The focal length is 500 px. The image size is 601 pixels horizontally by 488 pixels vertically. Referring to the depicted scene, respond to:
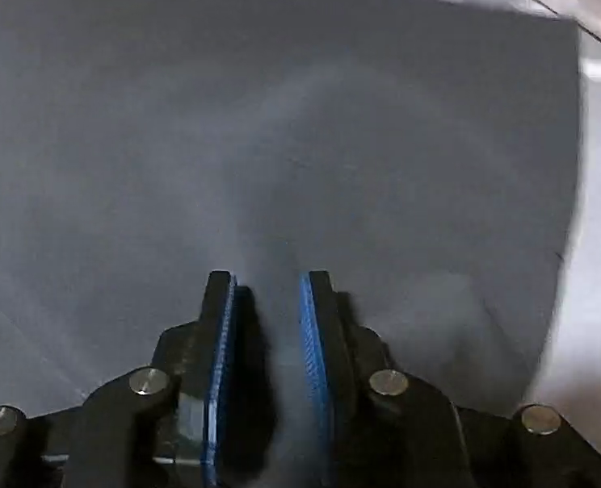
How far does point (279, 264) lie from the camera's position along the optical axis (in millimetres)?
144

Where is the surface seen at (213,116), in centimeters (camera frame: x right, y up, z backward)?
(-3.1, 4.5, -17.0)

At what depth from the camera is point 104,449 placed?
0.213ft

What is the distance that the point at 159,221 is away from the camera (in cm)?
15.3

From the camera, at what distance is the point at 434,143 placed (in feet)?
0.533

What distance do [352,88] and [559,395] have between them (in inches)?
5.01

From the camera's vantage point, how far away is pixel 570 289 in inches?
6.00

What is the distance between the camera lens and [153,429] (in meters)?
0.076

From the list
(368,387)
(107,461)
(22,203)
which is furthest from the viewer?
(22,203)

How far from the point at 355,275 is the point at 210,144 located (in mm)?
67

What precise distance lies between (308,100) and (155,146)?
0.057 m

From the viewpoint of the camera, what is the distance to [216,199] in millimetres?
155

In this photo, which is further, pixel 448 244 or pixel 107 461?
pixel 448 244

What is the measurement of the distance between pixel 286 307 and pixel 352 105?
0.254 ft

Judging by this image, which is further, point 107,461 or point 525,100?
point 525,100

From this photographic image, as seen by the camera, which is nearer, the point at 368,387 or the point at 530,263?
the point at 368,387

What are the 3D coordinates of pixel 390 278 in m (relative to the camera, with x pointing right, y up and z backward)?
(0.026, -0.010, -0.143)

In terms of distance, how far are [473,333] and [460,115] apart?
78mm

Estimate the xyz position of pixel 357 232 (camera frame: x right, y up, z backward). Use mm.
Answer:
(17, 3, -150)

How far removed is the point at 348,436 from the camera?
0.077 m

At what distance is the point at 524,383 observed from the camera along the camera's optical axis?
0.127m

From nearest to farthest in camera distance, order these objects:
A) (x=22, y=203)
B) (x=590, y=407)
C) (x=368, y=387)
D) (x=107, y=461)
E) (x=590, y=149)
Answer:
(x=107, y=461), (x=368, y=387), (x=590, y=407), (x=22, y=203), (x=590, y=149)

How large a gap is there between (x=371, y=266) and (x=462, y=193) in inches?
1.58
